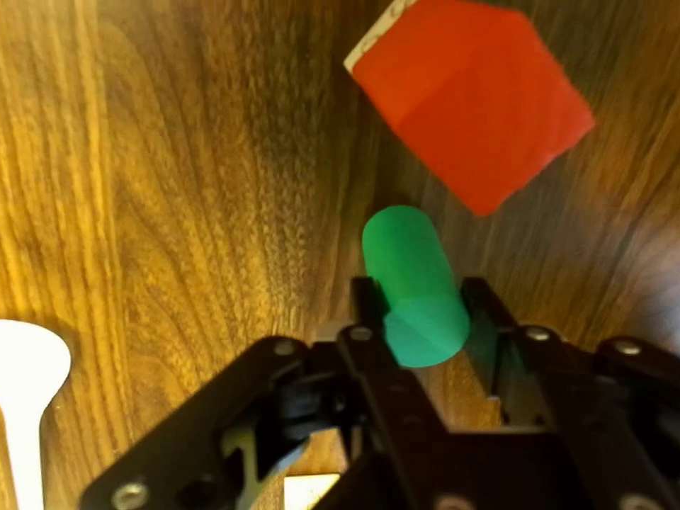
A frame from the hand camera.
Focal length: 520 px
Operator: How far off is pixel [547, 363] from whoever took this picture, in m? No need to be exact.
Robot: Roughly 0.11 m from the viewpoint.
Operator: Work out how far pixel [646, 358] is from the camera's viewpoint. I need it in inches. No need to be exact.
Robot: Its depth is about 5 in.
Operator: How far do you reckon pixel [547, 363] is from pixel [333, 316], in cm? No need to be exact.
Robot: Best guess: 13 cm.
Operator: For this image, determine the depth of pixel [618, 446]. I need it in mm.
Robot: Maybe 83 mm.
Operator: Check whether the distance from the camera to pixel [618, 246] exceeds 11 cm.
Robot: yes
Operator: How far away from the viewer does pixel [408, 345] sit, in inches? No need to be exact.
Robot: It's 6 in away.
